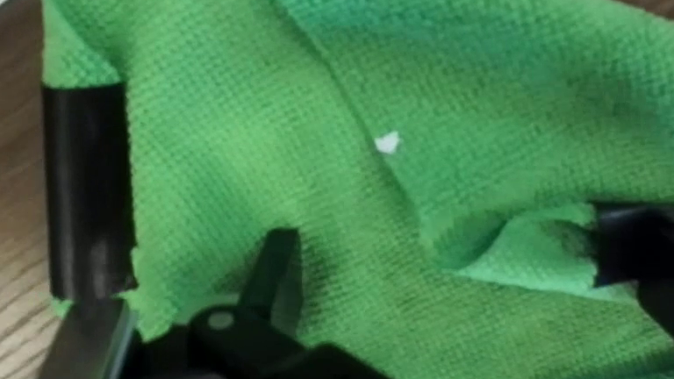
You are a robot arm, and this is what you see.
<question>The point at (139,89) further away than the point at (42,314)? Reply YES or NO.</question>
<answer>NO</answer>
<question>Estimate the real-world distance between the towel at pixel (330,76) and the point at (357,110). Answer in metres.</question>
<answer>0.009 m</answer>
<question>Looking at this photo, is the point at (34,217) or the point at (533,77) farther from where the picture was taken?</question>
<answer>The point at (34,217)</answer>
<question>the depth at the towel at pixel (330,76) in metres?</question>
<answer>0.135 m</answer>
<question>Distance, the point at (34,217) to the point at (42,314) in metres?</question>
<answer>0.026 m</answer>
<question>Distance between the point at (533,77) and the point at (128,88) please
Answer in metres.</question>
<answer>0.084 m</answer>
<question>depth of the point at (177,14)
Answer in metres.</question>
<answer>0.129 m</answer>
<question>distance camera the point at (357,110)
Answer in metres.</question>
<answer>0.136 m</answer>
